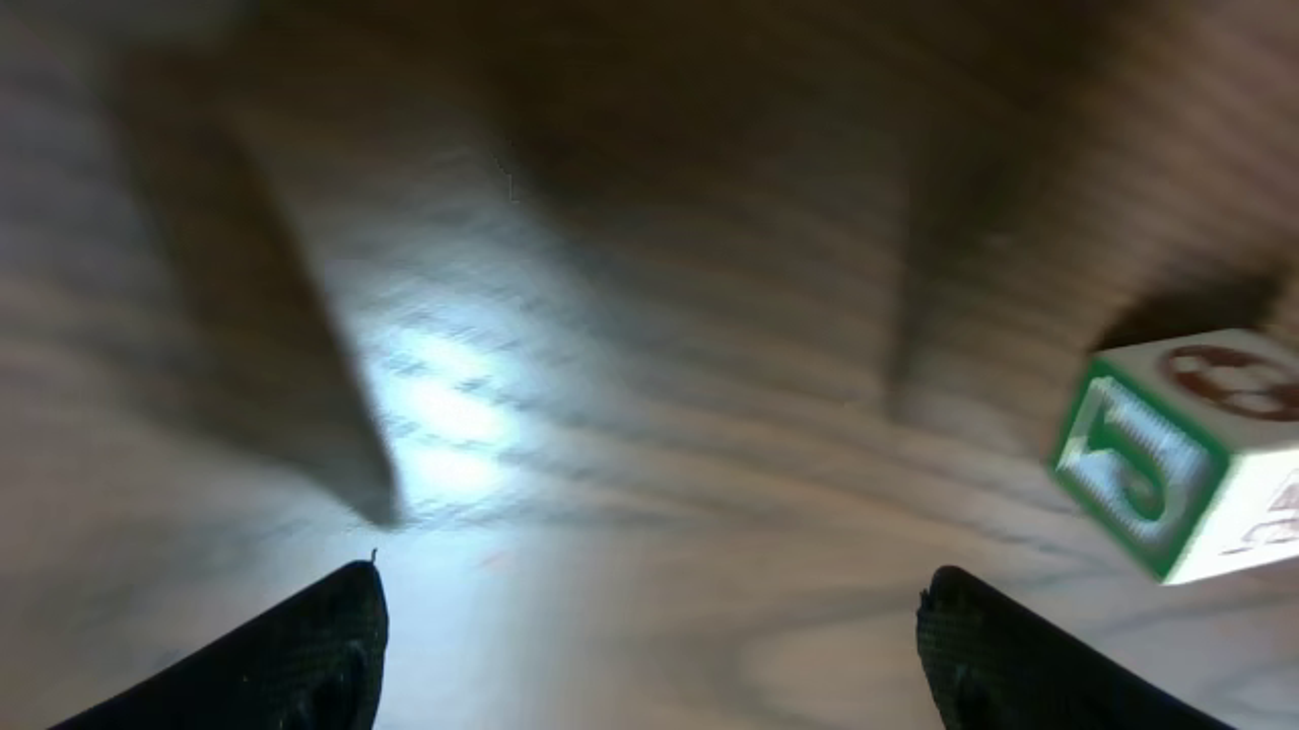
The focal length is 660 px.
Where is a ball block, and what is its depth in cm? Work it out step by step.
Pixel: (1174, 457)
Opposite edges: (1174, 339), (1174, 582)
Apparent span = 582 - 339 = 243 px
Actual span ≈ 4.1 cm
Distance = focal length * actual span / apparent span = 660 * 4.1 / 243 = 11.1 cm
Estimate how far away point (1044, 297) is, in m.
0.108
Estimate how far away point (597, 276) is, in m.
0.089
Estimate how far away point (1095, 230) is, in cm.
10.3
